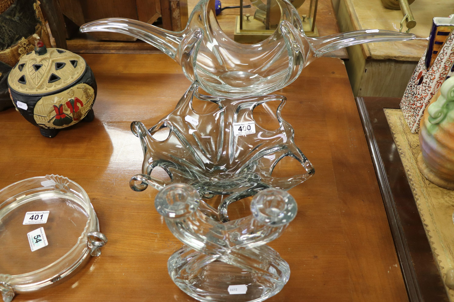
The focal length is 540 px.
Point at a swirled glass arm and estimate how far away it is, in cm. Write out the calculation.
Location: (356, 39)
Endpoints: (310, 44), (414, 35)
Apparent span = √((414 − 310)² + (44 − 35)²) = 104 px
True span ≈ 19.0 cm
Depth = focal length × true span ÷ apparent span = 540 × 19.0 ÷ 104 = 98.7 cm
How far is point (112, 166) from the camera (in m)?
1.044
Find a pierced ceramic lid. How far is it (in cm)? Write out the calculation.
Location: (46, 71)
Endpoints: (8, 81), (85, 62)
Apparent span = √((85 − 8)² + (81 − 62)²) = 79 px
True span ≈ 14.9 cm
Depth = focal length × true span ÷ apparent span = 540 × 14.9 ÷ 79 = 101.8 cm
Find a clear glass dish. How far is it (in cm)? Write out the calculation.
Location: (219, 148)
Endpoints: (142, 147), (300, 150)
Apparent span = √((300 − 142)² + (150 − 147)²) = 158 px
True span ≈ 28.8 cm
Depth = focal length × true span ÷ apparent span = 540 × 28.8 ÷ 158 = 98.4 cm
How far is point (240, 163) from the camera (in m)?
1.009
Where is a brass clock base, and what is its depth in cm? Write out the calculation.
Location: (260, 32)
Endpoints: (235, 31), (316, 28)
Apparent span = √((316 − 235)² + (31 − 28)²) = 81 px
True span ≈ 20.0 cm
Depth = focal length × true span ÷ apparent span = 540 × 20.0 ÷ 81 = 133.3 cm
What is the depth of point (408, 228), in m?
0.932
